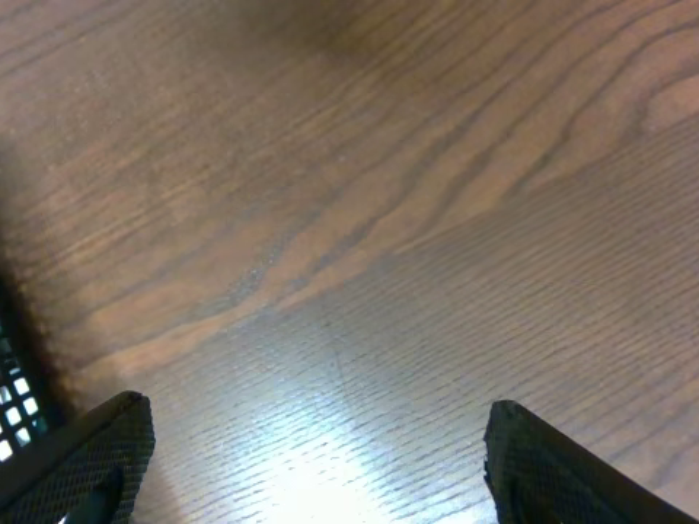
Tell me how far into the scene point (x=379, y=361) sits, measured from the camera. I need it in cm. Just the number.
27.0
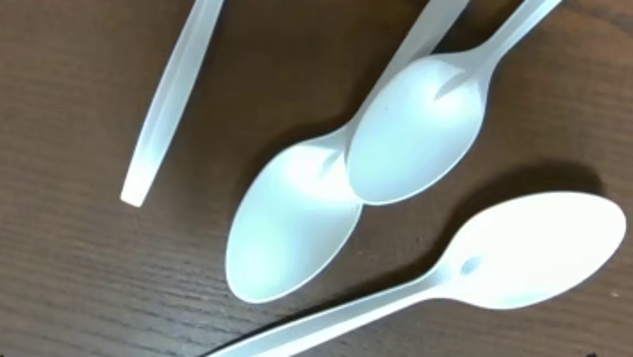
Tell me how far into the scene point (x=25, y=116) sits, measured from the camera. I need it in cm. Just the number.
20.3
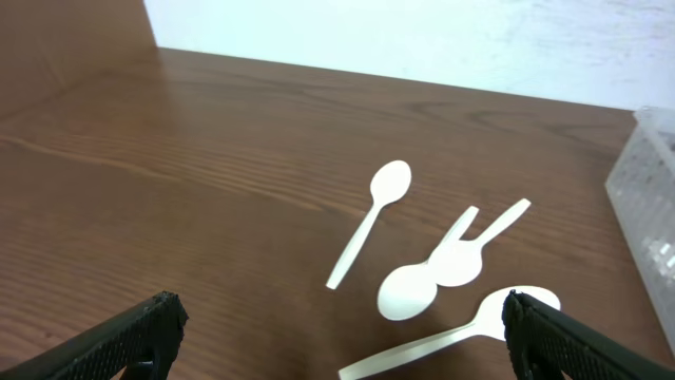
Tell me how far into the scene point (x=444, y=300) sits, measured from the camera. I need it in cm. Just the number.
26.6
